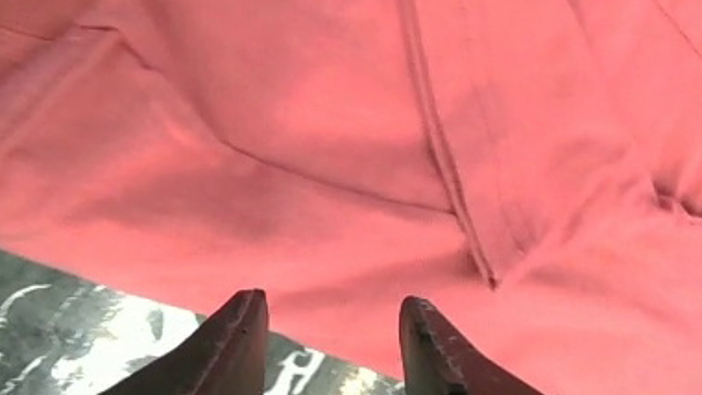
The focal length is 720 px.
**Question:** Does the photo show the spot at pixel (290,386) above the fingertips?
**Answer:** No.

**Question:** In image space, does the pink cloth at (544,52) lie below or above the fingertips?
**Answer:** The pink cloth at (544,52) appears above the fingertips in the image.

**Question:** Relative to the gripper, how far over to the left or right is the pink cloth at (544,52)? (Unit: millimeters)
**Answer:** Relative to the jaws, the side-to-side position of the pink cloth at (544,52) is 68mm to the right.

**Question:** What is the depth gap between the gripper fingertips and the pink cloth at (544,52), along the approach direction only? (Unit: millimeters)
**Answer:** To be level with the pink cloth at (544,52), the gripper must still advance 114mm.

